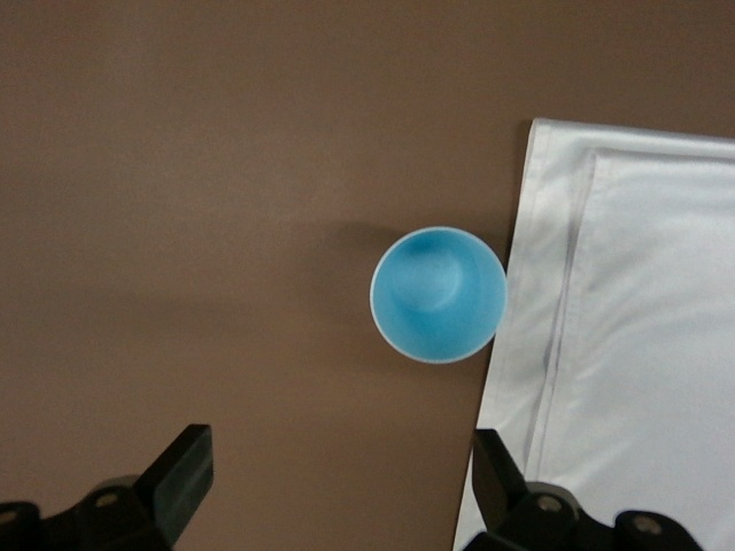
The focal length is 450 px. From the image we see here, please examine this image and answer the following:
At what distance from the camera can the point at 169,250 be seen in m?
0.33

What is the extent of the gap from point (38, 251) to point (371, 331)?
0.850ft

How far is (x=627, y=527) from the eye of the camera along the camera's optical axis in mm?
95

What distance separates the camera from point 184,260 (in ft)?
1.09

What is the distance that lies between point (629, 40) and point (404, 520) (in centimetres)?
39.1

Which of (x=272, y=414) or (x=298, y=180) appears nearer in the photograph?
(x=298, y=180)

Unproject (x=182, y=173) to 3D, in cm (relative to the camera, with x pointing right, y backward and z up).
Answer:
(-13.8, -32.3, 7.8)

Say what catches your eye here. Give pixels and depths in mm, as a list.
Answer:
- cup [436, 294]: 329 mm

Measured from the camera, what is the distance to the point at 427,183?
31.9cm

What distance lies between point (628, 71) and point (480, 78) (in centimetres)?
10.2

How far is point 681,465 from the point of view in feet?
1.11

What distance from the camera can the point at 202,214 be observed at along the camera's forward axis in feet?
1.07

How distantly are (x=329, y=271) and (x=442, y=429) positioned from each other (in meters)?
0.15

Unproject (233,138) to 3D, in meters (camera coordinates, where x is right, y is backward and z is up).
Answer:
(-0.099, -0.319, 0.102)

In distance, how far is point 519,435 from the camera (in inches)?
13.44

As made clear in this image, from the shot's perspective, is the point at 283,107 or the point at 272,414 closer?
the point at 283,107

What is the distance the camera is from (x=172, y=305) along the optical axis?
1.106ft
